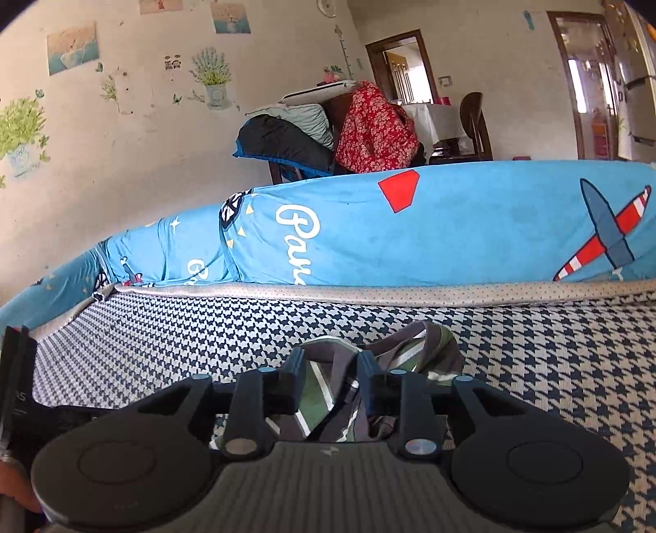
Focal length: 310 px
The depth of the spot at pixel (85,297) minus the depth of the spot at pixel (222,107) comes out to -0.764 meters.
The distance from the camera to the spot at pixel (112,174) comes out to 1.170 meters.
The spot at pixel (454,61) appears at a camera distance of 2.751 meters.
